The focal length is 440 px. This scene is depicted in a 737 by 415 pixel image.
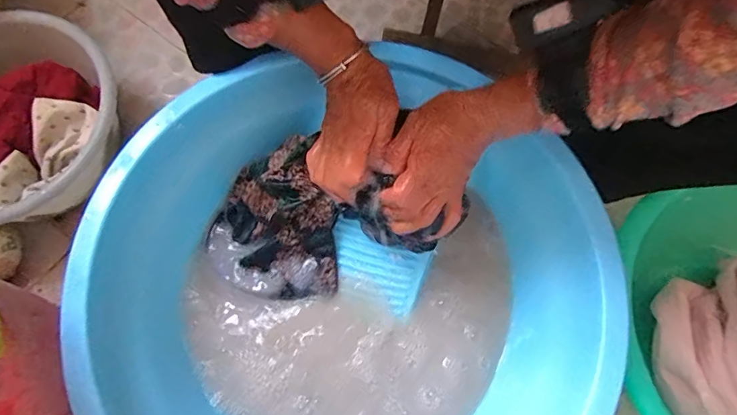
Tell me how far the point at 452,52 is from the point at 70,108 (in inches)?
19.64

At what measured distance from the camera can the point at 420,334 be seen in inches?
18.80

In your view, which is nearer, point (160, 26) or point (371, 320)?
point (371, 320)

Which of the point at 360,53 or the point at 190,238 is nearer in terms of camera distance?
the point at 360,53

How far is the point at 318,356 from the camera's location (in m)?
0.461

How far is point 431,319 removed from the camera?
1.582 feet

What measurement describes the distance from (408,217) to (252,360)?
8.89 inches

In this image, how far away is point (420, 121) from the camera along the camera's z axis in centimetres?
38.6

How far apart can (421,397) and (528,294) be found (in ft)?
0.513

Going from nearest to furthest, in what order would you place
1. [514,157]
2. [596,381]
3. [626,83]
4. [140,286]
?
[626,83], [596,381], [140,286], [514,157]

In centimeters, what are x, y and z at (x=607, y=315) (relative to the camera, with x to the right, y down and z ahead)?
(20.8, 9.4, 38.7)

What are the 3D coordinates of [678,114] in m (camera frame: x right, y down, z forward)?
(0.211, -0.063, 0.304)

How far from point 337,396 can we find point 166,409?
0.164m

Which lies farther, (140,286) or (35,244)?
(35,244)

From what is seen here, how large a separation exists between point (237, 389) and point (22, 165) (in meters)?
0.376

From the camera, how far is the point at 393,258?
1.567 feet

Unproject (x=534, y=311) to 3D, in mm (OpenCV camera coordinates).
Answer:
(172, 107, 457)

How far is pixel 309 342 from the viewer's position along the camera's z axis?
464mm

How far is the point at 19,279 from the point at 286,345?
14.37 inches

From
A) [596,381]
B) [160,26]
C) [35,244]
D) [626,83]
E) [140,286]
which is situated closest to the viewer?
[626,83]

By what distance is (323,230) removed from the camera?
46.9cm

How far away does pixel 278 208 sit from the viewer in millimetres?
463

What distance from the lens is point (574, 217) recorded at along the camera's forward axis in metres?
0.432
